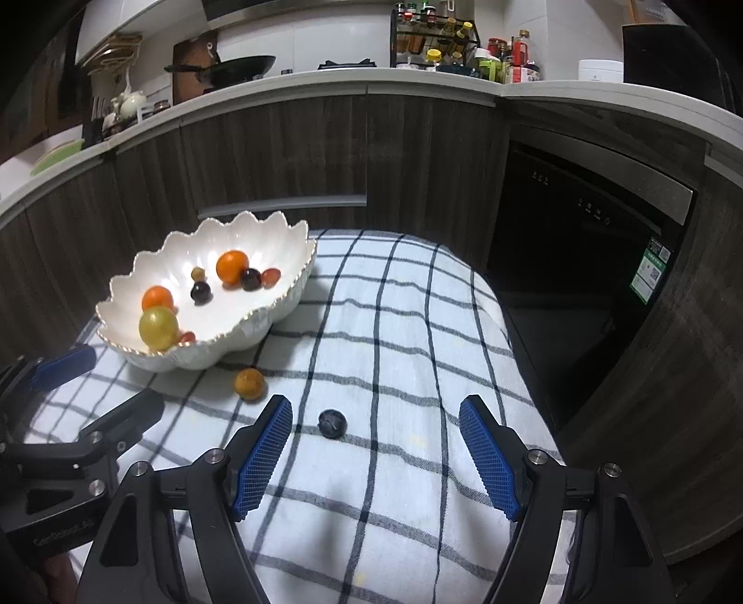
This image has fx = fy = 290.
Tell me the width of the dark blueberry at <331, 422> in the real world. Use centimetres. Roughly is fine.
2 cm
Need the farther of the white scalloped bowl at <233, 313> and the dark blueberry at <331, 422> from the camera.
The white scalloped bowl
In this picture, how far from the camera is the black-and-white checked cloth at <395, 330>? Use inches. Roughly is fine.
11 in
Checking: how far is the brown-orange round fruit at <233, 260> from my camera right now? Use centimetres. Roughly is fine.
32 cm
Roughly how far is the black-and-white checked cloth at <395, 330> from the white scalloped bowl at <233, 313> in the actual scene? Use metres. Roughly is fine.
0.19 m
